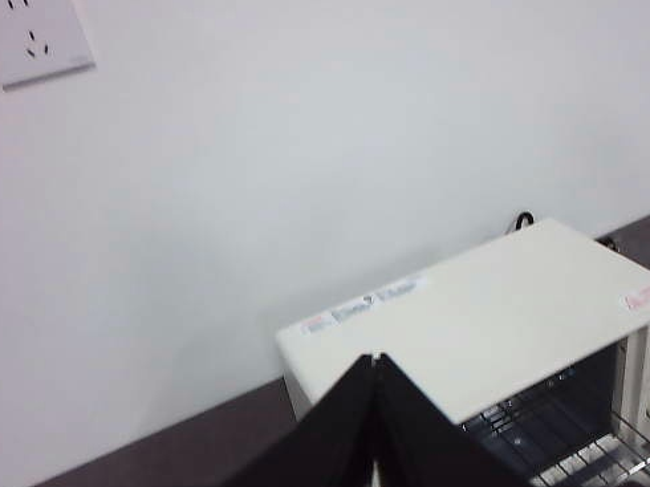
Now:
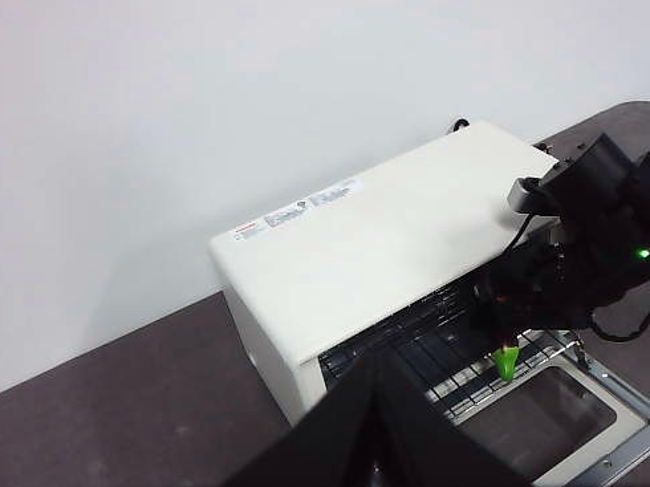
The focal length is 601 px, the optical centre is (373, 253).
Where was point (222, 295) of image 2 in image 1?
[282, 382]
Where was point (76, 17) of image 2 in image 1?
[167, 121]
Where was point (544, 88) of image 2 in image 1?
[608, 182]
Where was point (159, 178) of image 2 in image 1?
[231, 267]
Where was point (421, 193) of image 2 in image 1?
[488, 290]
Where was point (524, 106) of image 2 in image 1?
[588, 200]
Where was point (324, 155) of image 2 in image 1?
[388, 247]
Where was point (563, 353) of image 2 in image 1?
[643, 469]
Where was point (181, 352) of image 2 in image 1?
[239, 441]
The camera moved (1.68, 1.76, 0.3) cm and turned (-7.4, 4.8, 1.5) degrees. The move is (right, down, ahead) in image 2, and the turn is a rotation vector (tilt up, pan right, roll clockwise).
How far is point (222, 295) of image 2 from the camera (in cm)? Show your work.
In image 1: (282, 382)
Lens distortion: small
Without the rotation = (282, 382) rotated by (7.4, -4.8, -1.5) degrees = (234, 307)
Parallax in x = 234 − 222 = 12 px
Pixels from centre = 234 − 373 = -139 px
Depth = (focal length × move right − pixels from centre × move ahead) ÷ parallax = (601 × 1.68 − (-139) × 0.3) ÷ 12 = (1009.68 − (-41.7)) ÷ 12 = 1051.38 ÷ 12 = 87.6 cm
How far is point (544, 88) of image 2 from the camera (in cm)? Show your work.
In image 1: (608, 182)
Lens distortion: small
Without the rotation = (608, 182) rotated by (7.4, -4.8, -1.5) degrees = (554, 99)
Parallax in y = 99 − 88 = 11 px
Pixels from centre = 99 − 253 = -154 px
Depth = (focal length × move down − pixels from centre × move ahead) ÷ parallax = (601 × 1.76 − (-154) × 0.3) ÷ 11 = (1057.76 − (-46.2)) ÷ 11 = 1103.96 ÷ 11 = 100.4 cm
